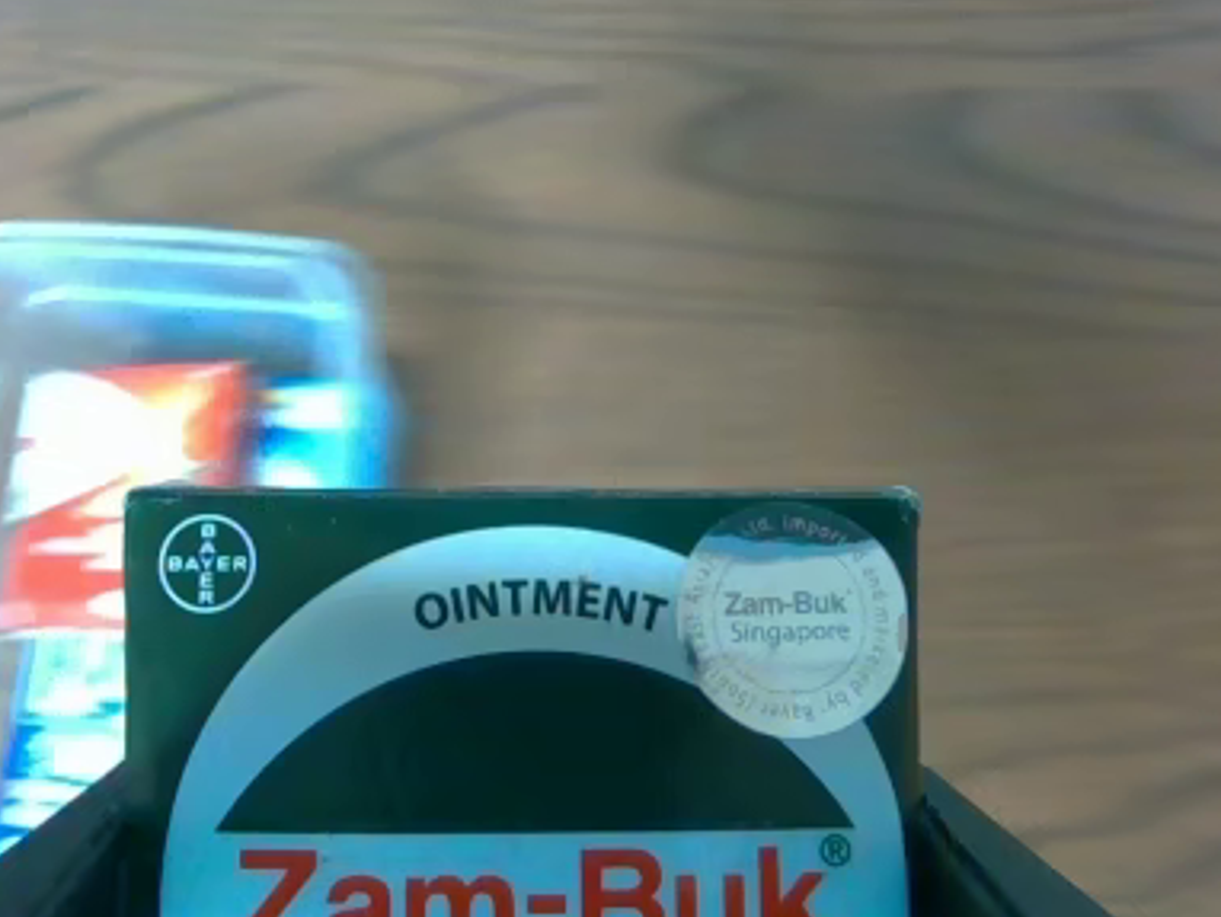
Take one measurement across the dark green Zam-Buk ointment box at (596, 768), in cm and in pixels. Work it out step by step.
True size ≈ 5.8 cm
Edge pixels: (139, 768), (918, 768)
Size in pixels = 918 − 139 = 779 px
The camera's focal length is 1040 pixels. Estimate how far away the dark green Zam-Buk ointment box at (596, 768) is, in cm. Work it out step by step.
Depth = focal length × true size / size in pixels = 1040 × 5.8 / 779 = 7.7 cm
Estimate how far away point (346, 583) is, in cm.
7.7
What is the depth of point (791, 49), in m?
0.397
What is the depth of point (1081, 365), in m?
0.359
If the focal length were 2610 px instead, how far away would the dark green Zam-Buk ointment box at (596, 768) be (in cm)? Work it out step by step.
Depth = focal length × true size / size in pixels = 2610 × 5.8 / 779 = 19.4 cm
